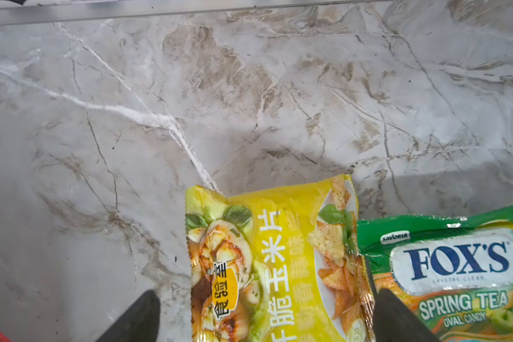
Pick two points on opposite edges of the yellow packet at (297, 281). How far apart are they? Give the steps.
Physical size ≈ 12.7 cm
Opposite edges: (191, 290), (367, 276)
Apparent size = √((367 − 191)² + (290 − 276)²) = 177 px
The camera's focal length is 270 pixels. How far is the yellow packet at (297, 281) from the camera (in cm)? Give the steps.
Depth = focal length × physical size / apparent size = 270 × 12.7 / 177 = 19.4 cm
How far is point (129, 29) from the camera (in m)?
0.29
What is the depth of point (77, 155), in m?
0.27
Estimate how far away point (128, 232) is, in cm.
25.2
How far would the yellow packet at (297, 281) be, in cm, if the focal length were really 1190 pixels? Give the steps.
Depth = focal length × physical size / apparent size = 1190 × 12.7 / 177 = 85.4 cm
